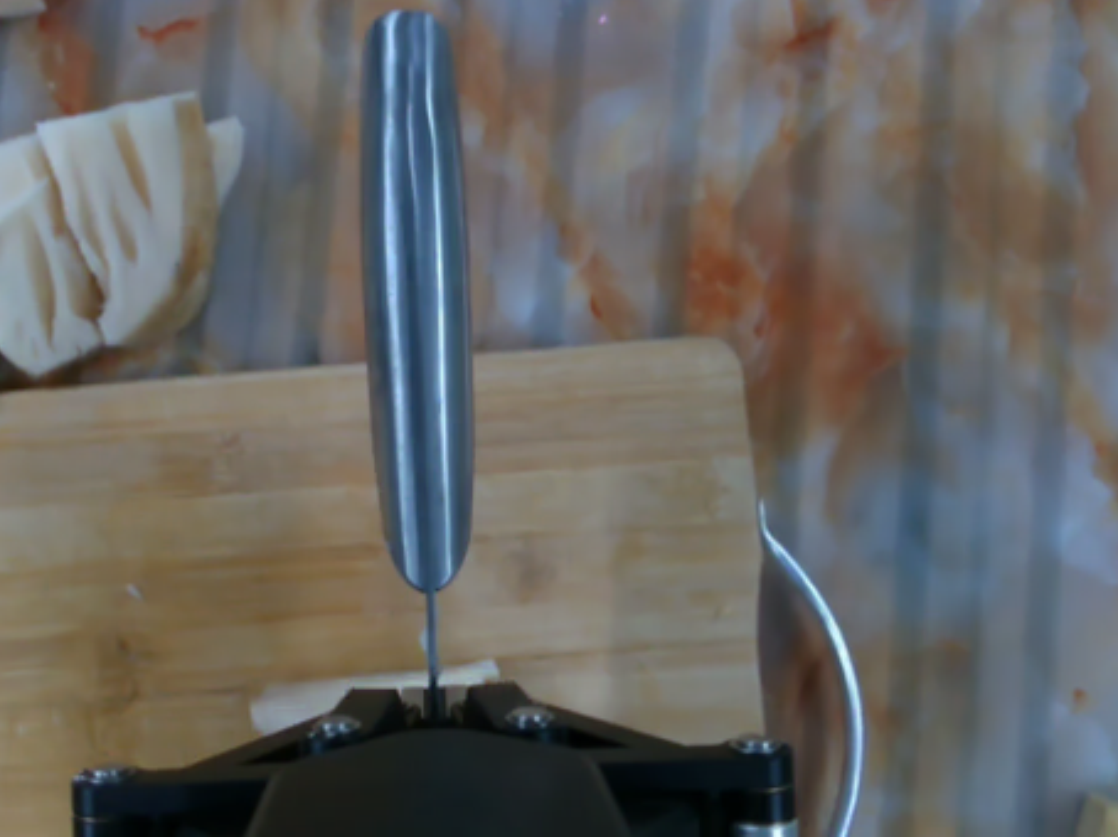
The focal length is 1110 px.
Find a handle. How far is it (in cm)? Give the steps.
Pixel: (414, 208)
Opposite edges: (406, 12), (428, 591)
Apparent size = √((428 - 406)² + (591 - 12)²) = 579 px
Real size ≈ 8.5 cm
Distance from the camera = focal length × real size / apparent size = 1110 × 8.5 / 579 = 16.3 cm
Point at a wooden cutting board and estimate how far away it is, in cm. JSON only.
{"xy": [97, 545], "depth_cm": 35.6}
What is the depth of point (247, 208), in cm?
38.2
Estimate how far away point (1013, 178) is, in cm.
36.4
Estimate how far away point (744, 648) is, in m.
0.34
